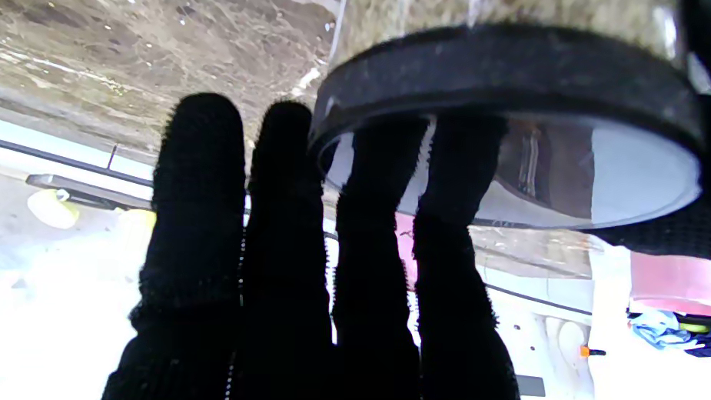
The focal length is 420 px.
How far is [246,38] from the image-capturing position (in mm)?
214

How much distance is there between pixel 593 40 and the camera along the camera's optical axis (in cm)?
6.0

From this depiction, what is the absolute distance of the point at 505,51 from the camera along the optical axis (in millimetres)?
60

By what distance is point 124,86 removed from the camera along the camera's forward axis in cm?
29.8

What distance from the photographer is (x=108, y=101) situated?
33.4 cm

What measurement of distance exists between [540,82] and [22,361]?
0.508 meters

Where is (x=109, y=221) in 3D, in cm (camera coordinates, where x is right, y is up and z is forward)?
(-26.9, -2.2, 47.9)

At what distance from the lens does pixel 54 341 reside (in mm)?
423

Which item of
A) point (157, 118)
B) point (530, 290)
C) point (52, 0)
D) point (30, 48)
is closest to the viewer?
point (52, 0)

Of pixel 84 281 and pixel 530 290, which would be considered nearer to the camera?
pixel 84 281

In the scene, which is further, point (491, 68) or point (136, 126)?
point (136, 126)

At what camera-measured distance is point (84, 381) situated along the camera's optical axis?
0.428m

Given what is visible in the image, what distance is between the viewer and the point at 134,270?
1.572 ft

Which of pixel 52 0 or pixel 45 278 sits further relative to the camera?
pixel 45 278

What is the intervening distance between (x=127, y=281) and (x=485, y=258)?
0.543 m

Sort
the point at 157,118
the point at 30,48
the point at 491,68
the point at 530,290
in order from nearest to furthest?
the point at 491,68 < the point at 30,48 < the point at 157,118 < the point at 530,290

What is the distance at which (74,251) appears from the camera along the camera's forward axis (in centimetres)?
45.3

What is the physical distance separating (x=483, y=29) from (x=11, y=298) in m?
0.504

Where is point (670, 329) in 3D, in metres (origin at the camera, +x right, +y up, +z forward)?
(1.059, -0.434, 1.359)

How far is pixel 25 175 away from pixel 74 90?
18.9 cm

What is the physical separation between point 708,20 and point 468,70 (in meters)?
0.053

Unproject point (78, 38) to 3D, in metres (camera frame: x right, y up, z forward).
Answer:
(-0.158, 0.093, 0.245)

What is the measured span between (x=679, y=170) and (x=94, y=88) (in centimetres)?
35.3
